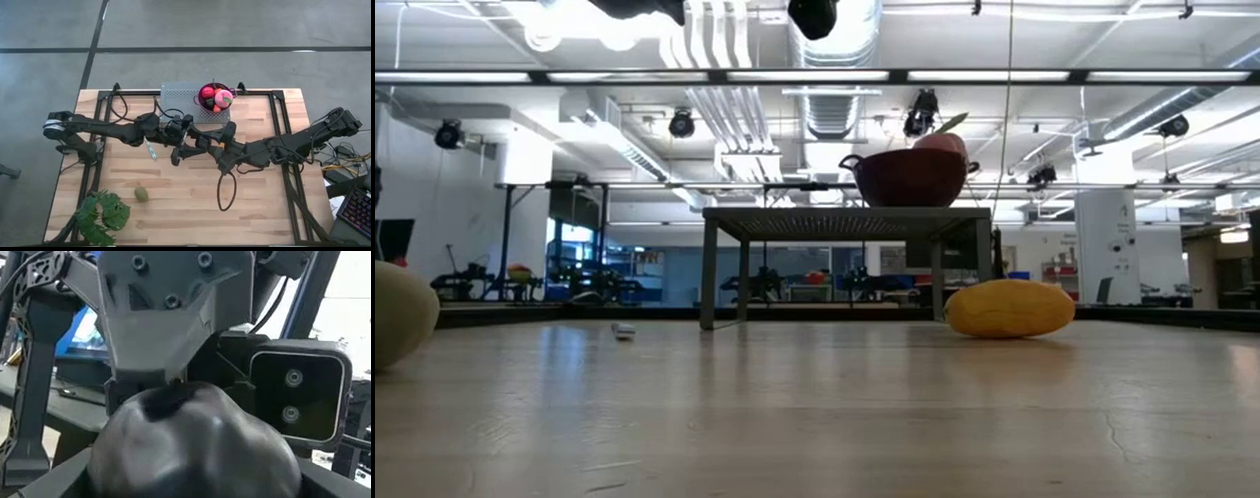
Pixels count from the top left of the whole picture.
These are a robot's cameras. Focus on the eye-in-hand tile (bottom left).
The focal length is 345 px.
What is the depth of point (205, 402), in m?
0.083
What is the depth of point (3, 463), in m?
0.468
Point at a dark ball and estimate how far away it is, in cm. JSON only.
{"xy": [195, 485], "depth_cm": 7.3}
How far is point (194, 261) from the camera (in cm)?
12.7
